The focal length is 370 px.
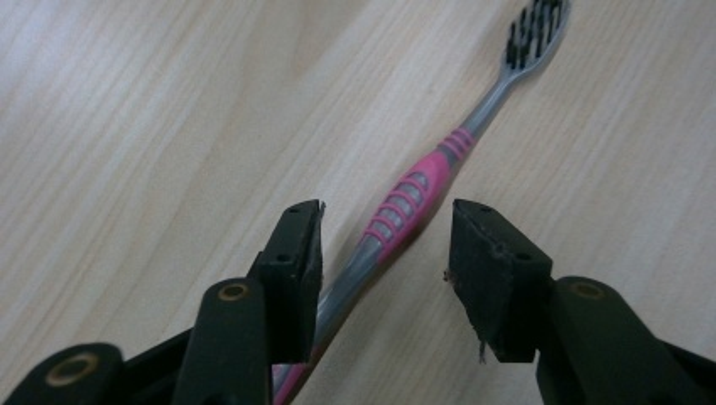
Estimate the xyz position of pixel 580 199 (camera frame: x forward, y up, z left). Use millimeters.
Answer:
(118, 1, -72)

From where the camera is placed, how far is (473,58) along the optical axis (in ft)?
0.427

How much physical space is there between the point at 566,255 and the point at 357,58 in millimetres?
99

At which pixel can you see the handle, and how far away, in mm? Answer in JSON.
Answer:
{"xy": [414, 191], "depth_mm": 114}

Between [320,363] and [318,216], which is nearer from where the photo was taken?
[318,216]

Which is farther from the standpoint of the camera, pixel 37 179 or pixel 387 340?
pixel 37 179

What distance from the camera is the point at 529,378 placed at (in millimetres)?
110

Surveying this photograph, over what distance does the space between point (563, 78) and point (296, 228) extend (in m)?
0.106

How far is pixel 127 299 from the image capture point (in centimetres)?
13.2

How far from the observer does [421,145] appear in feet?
0.418

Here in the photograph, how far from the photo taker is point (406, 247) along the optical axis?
12.2cm

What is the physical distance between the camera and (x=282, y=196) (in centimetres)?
13.1

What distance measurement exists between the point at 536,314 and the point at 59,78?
0.635ft

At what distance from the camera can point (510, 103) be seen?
4.95 inches

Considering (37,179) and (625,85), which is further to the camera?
(37,179)

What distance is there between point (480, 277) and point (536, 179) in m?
0.057

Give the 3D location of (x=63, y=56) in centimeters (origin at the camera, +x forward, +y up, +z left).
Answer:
(15.4, 6.2, 12.5)

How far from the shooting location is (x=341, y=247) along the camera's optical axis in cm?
12.5
